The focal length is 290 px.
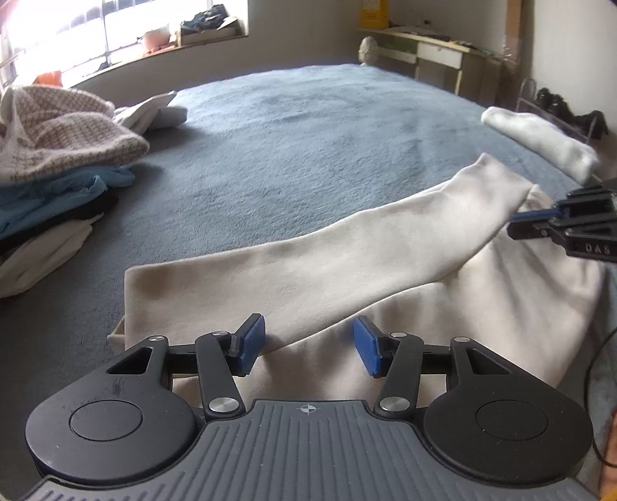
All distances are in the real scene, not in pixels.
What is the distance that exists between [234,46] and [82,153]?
1417mm

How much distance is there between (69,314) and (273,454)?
26.4 centimetres

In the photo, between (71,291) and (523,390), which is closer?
(523,390)

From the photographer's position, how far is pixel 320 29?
135.5 centimetres

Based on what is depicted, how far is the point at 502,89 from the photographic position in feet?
3.870

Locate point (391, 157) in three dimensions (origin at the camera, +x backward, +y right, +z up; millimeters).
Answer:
(-378, 114, 133)

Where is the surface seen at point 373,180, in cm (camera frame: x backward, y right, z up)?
(-33.7, 7.8, 8.8)

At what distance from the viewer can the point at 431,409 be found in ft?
0.190

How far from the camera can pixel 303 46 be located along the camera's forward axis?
4.602 ft

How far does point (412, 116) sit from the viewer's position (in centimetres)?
52.0

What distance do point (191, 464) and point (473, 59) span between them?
5.581ft

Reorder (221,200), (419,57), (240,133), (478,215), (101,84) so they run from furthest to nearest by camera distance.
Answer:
(419,57) → (101,84) → (240,133) → (221,200) → (478,215)

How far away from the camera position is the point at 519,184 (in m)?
0.291

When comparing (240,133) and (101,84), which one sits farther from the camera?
(101,84)

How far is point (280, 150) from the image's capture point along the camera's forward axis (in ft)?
1.302

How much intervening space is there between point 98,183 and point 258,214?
208mm

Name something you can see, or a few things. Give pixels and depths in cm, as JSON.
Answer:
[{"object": "grey-blue bed", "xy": [308, 134], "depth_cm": 43.7}]

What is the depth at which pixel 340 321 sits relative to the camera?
0.157 metres
